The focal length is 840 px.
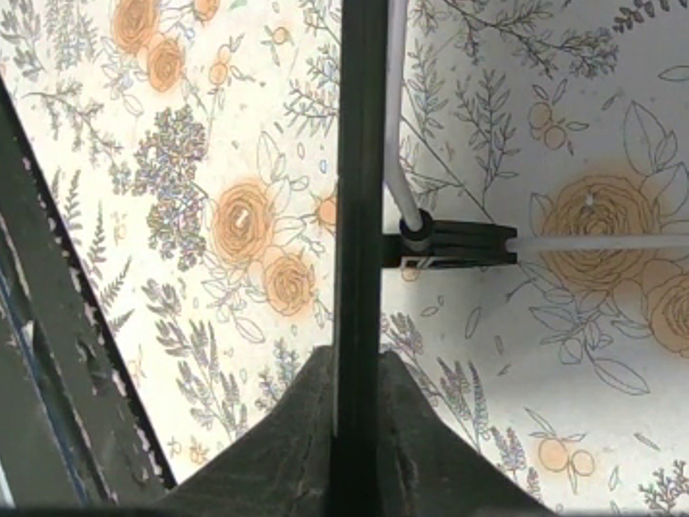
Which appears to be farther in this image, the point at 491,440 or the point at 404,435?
the point at 491,440

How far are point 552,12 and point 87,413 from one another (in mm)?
311

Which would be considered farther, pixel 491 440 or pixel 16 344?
pixel 16 344

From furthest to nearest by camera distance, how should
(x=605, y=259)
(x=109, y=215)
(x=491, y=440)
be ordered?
1. (x=109, y=215)
2. (x=491, y=440)
3. (x=605, y=259)

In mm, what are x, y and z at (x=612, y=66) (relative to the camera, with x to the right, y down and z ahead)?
(91, -65, 283)

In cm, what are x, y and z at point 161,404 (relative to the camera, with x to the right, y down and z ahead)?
(-9.1, 7.2, 41.4)

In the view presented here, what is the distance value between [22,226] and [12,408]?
0.108 metres

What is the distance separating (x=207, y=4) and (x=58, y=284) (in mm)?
179

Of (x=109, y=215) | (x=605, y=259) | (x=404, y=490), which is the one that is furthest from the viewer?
(x=109, y=215)

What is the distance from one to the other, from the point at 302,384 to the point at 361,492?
2.3cm

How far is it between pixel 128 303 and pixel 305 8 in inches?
6.95

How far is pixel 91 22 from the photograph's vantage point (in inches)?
18.80

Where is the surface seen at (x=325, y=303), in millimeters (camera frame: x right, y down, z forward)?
(-8, 19, 353)

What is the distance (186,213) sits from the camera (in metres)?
0.413

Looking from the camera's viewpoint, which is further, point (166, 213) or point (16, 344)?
point (16, 344)

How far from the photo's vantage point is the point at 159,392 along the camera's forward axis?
41.5 centimetres

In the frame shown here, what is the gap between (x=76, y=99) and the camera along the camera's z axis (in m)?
0.481

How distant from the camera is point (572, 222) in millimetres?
287

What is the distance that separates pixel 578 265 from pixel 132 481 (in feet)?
0.839

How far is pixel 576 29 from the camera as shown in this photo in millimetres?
292

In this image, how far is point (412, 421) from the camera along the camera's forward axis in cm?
10.4

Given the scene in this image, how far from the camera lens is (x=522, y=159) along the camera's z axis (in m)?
0.301

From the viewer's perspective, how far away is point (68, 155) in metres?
0.482
